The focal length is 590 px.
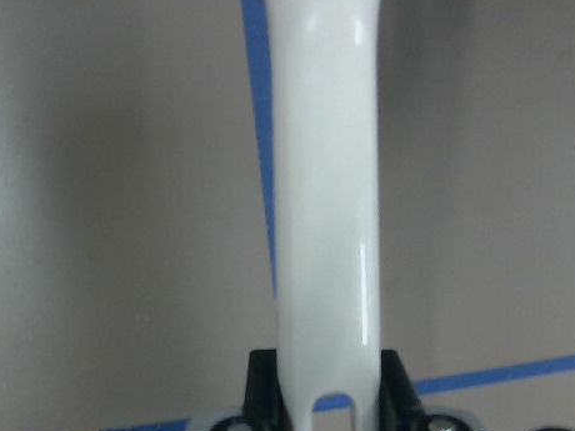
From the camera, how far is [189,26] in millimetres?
243

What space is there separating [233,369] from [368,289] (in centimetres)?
17.6

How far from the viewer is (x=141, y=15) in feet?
0.786

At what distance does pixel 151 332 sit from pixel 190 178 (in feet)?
0.262

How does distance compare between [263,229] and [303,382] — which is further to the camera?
[263,229]

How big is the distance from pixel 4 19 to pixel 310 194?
0.561ft

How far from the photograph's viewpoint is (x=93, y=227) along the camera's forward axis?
0.861 feet

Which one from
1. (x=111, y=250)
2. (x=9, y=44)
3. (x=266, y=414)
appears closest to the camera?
(x=266, y=414)

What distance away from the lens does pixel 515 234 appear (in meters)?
0.292

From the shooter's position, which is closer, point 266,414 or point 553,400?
point 266,414

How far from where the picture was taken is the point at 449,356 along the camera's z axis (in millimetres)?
309

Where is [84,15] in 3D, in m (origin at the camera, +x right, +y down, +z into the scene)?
(-0.081, -0.080, 0.237)

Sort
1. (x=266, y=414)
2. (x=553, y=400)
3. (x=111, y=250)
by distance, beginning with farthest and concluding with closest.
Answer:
(x=553, y=400) → (x=111, y=250) → (x=266, y=414)

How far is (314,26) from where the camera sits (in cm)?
12.9

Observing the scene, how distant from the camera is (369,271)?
0.444 ft

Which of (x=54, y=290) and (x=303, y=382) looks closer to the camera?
(x=303, y=382)

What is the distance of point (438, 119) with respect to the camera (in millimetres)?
269

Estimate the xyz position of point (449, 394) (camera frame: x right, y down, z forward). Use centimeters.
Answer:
(8.8, 9.8, 31.5)

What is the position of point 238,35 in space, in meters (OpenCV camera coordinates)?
(-0.021, -0.075, 0.247)

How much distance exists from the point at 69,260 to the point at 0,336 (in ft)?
0.168

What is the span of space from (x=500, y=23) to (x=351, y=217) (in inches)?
6.76

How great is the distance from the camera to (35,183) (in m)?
0.253

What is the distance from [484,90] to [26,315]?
0.235 meters
